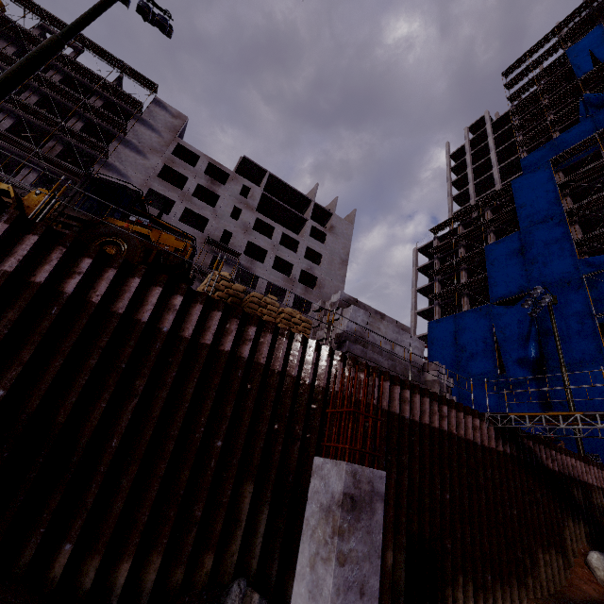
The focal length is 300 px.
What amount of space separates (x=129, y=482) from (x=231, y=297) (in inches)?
202

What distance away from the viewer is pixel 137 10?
1138 cm

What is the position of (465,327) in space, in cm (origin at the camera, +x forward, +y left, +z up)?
(3434, -1862, -295)

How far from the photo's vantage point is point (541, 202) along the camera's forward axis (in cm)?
3284

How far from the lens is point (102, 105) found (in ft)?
109

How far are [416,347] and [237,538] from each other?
30.1ft

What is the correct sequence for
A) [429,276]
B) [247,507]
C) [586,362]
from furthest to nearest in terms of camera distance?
[429,276], [586,362], [247,507]

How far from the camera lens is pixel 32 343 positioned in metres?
5.59

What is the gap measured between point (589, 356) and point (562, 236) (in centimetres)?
1230

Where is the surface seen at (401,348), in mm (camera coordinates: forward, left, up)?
(11977, -3949, -1853)

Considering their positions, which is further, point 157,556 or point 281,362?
point 281,362

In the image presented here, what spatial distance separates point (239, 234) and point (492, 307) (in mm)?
30057

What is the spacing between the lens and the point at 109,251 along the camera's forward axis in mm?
8891

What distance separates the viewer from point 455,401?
40.7ft

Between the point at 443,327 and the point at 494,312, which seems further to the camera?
the point at 443,327

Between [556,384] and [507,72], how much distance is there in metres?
57.4

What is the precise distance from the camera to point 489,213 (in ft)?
132

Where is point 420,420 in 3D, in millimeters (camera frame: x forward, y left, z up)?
(10500, -4118, -4118)

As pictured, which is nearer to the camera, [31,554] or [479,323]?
[31,554]

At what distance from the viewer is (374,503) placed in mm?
3271

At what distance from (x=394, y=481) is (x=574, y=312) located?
89.6 feet

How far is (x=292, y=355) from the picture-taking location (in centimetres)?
856

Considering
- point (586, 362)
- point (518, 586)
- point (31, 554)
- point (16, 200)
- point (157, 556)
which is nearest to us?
point (31, 554)
